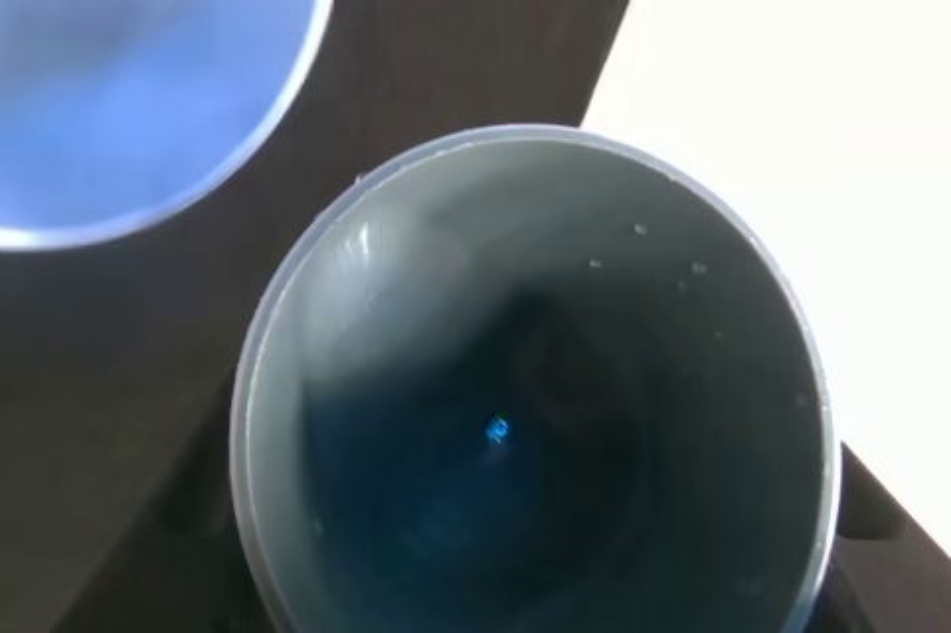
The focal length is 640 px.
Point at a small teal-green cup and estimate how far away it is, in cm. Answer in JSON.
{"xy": [532, 396], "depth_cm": 14.1}
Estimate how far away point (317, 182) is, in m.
0.261
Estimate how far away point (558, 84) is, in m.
0.370
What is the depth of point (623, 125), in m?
0.411
